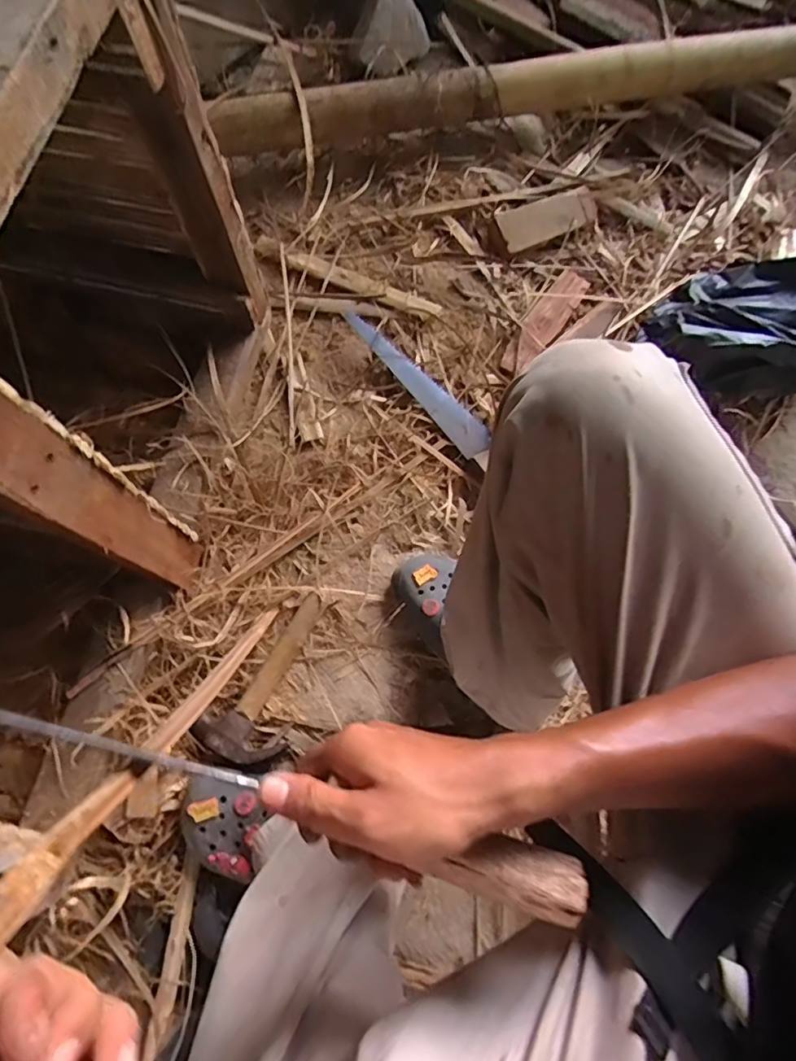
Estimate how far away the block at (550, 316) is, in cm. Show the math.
Edges: (576, 272), (511, 373)
Actual size ≈ 18.4 cm
Size in pixels = √((576 − 511)² + (373 − 272)²) = 120 px
Focal length ≈ 550 px
Distance from the camera = focal length × actual size ÷ size in pixels = 550 × 18.4 ÷ 120 = 84.3 cm
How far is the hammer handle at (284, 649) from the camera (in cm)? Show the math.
Edges: (320, 597), (244, 716)
Actual size ≈ 17.6 cm
Size in pixels = √((320 − 244)² + (716 − 597)²) = 141 px
Distance from the camera = focal length × actual size ÷ size in pixels = 550 × 17.6 ÷ 141 = 68.7 cm
